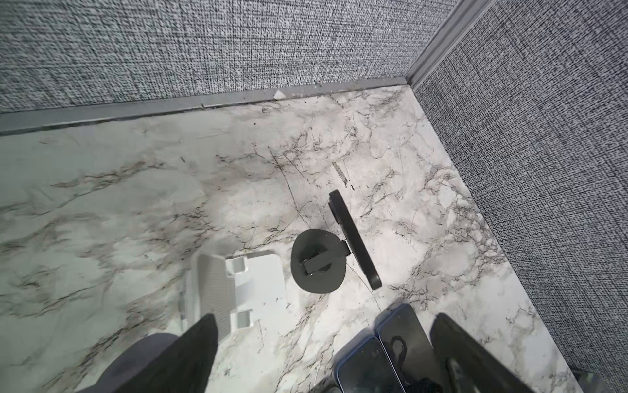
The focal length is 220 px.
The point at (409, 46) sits 484 mm from the camera.
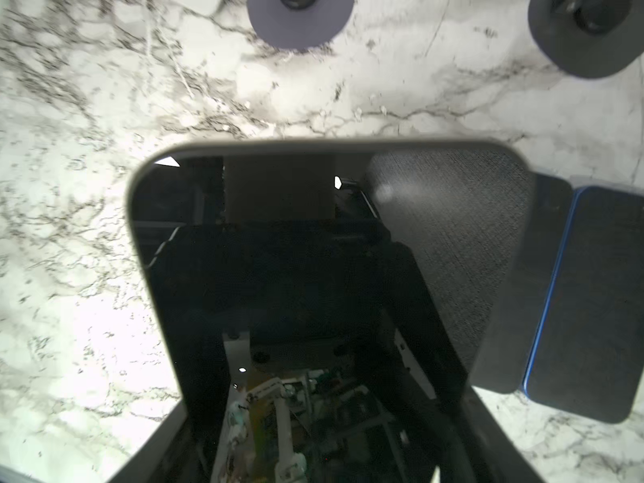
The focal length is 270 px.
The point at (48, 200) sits 213 mm from the camera.
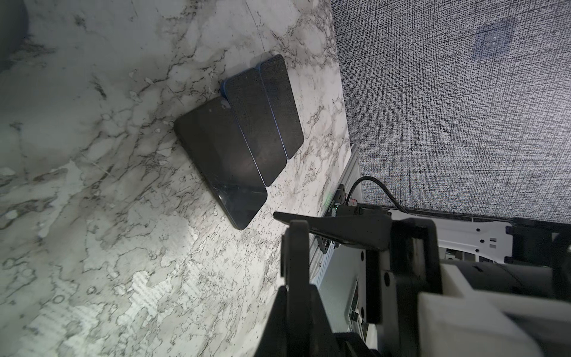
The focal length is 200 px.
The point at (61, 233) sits 134 mm from the camera.
